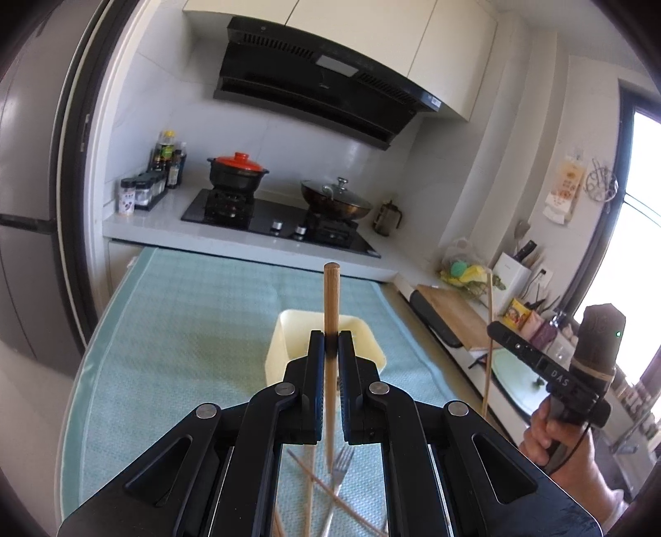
how far apart the point at x=285, y=428 and the point at x=172, y=139
I need it in centimetres. Tell me briefly.
Answer:
~119.7 centimeters
how far apart the point at x=403, y=208 and the point at x=408, y=113
I need it in centimetres. Tell me briefly.
Answer:
~50.5 centimeters
how far apart the point at x=396, y=236 and the point at x=181, y=409
I need it in centimetres. Tell me briefly.
Answer:
~123.0 centimeters
Does the gap between the lens and the point at x=408, y=113 exceed 40 centimeters?
Answer:
yes
What's the range from the camera to the point at x=172, y=139 (centimetres)? Tell me briefly.
Answer:
That's 84.1 centimeters.
Which one is closer up, the point at x=285, y=428 or the point at x=396, y=236? Tell me briefly.
Answer:
The nearer one is the point at x=285, y=428.
Which of the two, the point at x=540, y=214 or the point at x=403, y=208, is further from the camera? Tell me briefly.
Answer:
The point at x=403, y=208 sits farther back.
